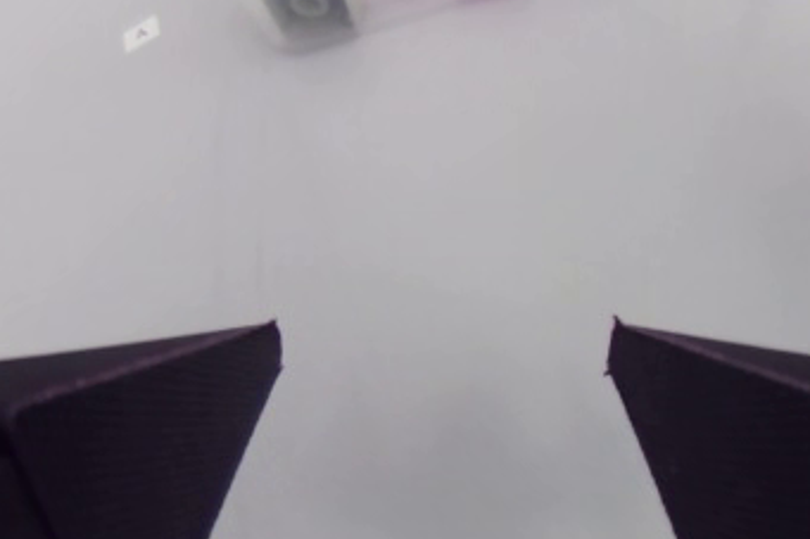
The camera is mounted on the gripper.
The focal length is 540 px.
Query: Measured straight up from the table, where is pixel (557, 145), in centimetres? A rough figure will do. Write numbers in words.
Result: zero centimetres
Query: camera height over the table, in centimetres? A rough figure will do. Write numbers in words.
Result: fifteen centimetres
